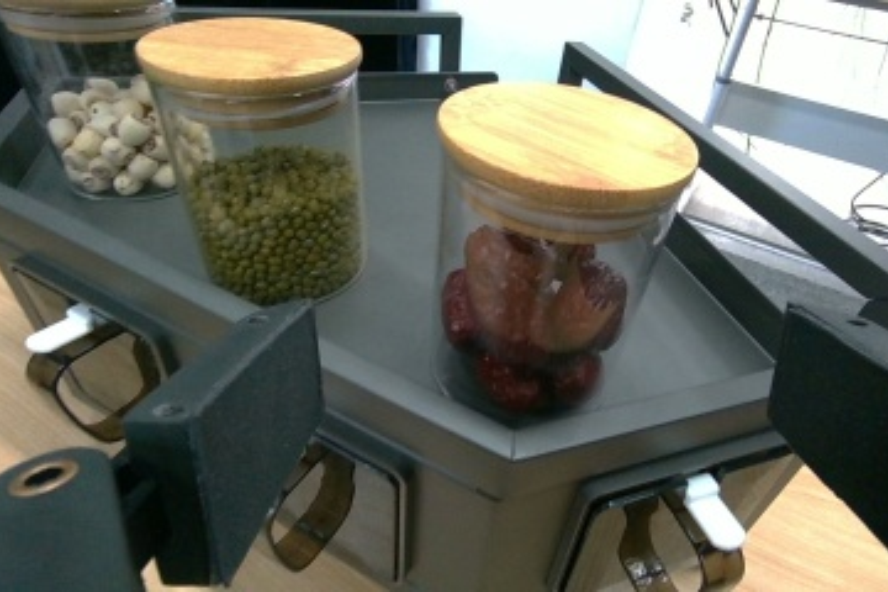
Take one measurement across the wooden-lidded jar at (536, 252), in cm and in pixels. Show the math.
True size ≈ 5.7 cm
Opposite edges: (441, 251), (655, 254)
Size in pixels = √((655 - 441)² + (254 - 251)²) = 214 px
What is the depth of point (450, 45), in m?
0.362
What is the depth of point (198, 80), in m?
0.147
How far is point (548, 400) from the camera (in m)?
0.162
